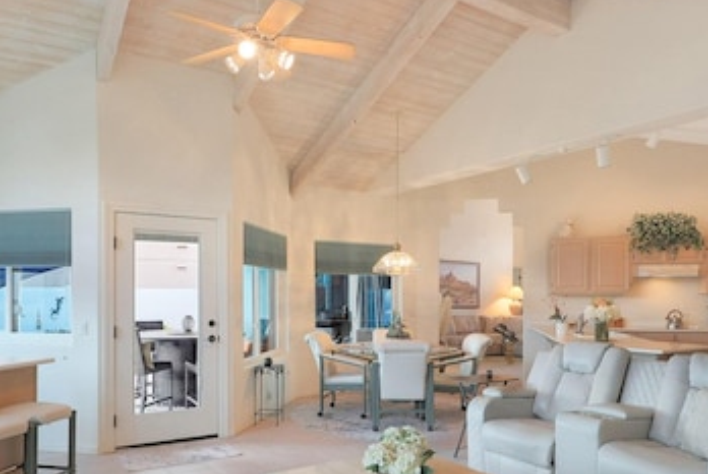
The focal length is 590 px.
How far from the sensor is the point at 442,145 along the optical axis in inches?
276

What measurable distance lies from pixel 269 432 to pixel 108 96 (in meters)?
3.41

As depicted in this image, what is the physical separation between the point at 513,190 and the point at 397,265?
321 cm

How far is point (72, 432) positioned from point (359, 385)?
10.3 ft

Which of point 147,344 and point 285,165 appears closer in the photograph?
point 147,344

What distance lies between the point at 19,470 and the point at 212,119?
11.1 ft

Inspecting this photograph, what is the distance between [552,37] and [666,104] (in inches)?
56.1

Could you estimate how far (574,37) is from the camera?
5.41 m

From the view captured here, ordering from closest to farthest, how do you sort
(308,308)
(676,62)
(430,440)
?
(676,62) → (430,440) → (308,308)

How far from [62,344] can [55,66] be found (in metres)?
2.41

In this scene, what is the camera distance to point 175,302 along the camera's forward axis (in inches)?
214

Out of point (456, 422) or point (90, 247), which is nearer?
point (90, 247)

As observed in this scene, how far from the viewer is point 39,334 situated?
16.8 feet

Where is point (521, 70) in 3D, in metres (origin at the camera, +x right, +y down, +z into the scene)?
(1.66, -1.62, 5.99)

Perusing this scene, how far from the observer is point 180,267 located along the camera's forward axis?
546cm

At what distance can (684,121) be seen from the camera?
4660mm

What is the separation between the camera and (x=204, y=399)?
544 cm

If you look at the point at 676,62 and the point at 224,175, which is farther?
the point at 224,175

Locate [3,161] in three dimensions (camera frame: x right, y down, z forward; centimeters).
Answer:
(-309, -64, 527)

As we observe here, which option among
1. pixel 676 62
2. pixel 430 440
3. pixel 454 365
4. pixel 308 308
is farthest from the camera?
pixel 308 308

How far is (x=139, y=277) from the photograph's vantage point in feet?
17.3

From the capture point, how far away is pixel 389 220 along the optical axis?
860cm

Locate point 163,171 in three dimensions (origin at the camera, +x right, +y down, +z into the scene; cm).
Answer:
(-171, -56, 538)
